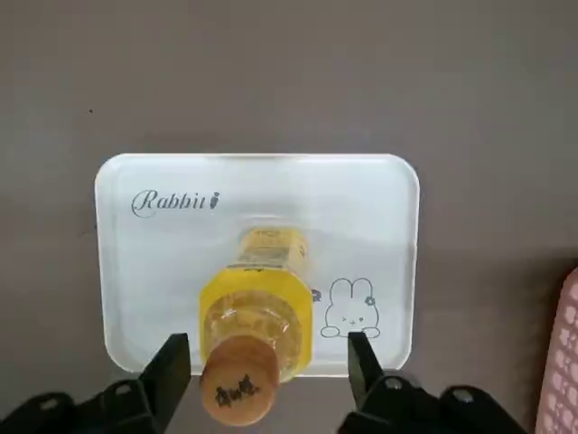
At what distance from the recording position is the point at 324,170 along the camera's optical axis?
0.330 m

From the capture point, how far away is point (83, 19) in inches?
12.56

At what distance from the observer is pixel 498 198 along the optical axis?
33.1 centimetres

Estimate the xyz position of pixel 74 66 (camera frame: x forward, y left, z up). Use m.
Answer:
(0.325, 0.202, 0.142)

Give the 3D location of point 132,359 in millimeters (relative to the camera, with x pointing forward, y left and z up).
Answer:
(357, 162, -145)

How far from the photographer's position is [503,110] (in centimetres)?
32.1

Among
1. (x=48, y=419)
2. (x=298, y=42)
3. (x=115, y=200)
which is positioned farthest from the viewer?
(x=115, y=200)

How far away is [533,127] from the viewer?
32.2 centimetres

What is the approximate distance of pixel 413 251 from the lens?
1.108 ft

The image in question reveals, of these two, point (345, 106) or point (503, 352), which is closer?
point (345, 106)

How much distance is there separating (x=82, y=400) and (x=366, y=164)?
382mm

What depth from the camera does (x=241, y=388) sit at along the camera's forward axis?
0.131 m

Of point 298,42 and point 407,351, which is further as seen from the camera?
point 407,351

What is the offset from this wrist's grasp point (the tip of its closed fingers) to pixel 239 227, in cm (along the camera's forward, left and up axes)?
(18.3, 4.0, 4.6)

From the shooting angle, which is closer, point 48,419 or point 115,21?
point 48,419

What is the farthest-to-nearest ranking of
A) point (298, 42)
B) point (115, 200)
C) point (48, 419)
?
1. point (115, 200)
2. point (298, 42)
3. point (48, 419)

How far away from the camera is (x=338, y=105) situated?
324 mm

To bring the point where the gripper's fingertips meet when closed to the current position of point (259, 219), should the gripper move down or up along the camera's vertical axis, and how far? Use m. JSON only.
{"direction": "up", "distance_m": 0.054}

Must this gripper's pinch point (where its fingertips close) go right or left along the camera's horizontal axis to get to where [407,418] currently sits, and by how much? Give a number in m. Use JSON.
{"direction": "right", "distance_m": 0.038}

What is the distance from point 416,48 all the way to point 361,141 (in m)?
0.096

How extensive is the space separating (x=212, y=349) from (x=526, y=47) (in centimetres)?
36.3

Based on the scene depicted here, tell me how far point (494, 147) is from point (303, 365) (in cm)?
27.3

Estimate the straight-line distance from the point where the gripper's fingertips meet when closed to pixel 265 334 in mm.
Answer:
9

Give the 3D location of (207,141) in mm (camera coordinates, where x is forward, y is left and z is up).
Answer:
(331, 78, 73)

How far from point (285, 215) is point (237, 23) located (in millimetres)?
182

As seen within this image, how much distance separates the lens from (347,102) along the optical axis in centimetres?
32.3

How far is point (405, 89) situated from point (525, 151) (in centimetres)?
12.7
